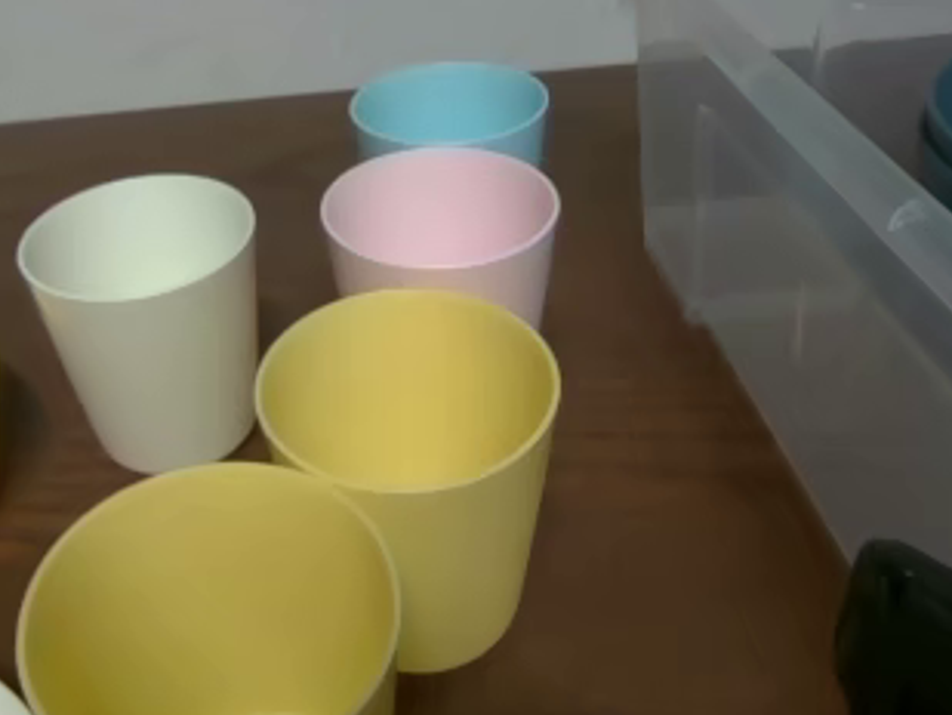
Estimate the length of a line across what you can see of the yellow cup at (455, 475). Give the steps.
True size ~ 9.0 cm
Endpoints: (350, 298), (522, 586)
Apparent size = sqrt((522 - 350)**2 + (586 - 298)**2) = 335 px
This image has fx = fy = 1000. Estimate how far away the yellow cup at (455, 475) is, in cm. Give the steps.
Depth = focal length * true size / apparent size = 1000 * 9.0 / 335 = 26.9 cm
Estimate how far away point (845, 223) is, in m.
0.226
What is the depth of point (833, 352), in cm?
26.3
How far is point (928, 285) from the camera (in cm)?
18.9
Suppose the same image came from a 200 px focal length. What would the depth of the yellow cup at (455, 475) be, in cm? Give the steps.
Depth = focal length * true size / apparent size = 200 * 9.0 / 335 = 5.4 cm
